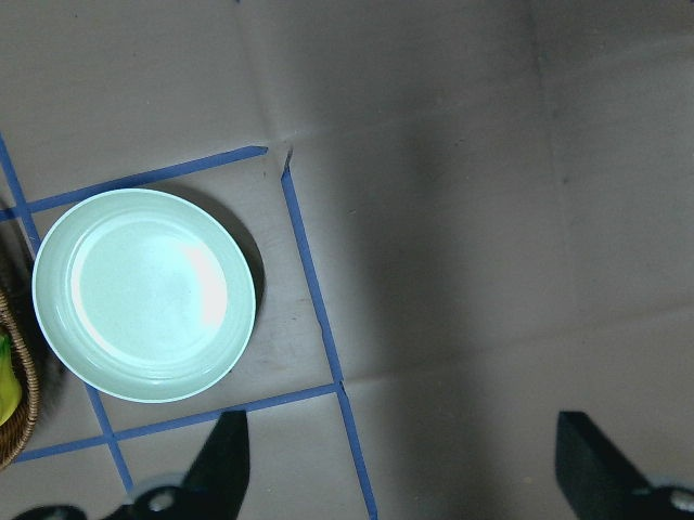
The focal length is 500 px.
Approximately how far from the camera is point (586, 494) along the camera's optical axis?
0.415ft

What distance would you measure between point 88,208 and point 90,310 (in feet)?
0.325

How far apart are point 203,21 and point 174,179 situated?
13.7 cm

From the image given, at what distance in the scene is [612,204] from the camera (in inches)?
18.14

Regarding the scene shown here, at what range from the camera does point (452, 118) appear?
0.444 m

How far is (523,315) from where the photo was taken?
18.94 inches

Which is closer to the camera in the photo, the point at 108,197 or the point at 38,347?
the point at 108,197

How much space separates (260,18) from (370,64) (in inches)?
3.93

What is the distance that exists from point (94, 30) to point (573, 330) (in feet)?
1.670

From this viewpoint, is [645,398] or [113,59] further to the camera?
[645,398]

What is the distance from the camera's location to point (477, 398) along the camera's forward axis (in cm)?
49.8

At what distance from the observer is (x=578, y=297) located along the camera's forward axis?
478 mm

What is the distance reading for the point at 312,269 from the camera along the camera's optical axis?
1.542ft

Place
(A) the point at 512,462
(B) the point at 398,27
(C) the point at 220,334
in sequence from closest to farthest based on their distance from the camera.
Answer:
(B) the point at 398,27
(C) the point at 220,334
(A) the point at 512,462

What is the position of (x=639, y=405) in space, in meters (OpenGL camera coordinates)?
(0.289, -0.144, -0.502)

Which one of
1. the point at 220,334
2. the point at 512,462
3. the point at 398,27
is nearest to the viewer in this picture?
the point at 398,27

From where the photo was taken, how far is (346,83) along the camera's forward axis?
0.437 metres

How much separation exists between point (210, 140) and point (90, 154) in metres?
0.108

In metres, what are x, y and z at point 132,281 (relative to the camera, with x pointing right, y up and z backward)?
(-0.201, -0.018, -0.467)

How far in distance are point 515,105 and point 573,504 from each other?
37.8 cm

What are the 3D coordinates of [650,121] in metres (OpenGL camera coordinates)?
(0.267, 0.125, -0.447)

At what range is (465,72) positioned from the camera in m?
0.437

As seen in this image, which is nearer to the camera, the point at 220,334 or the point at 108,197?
the point at 108,197
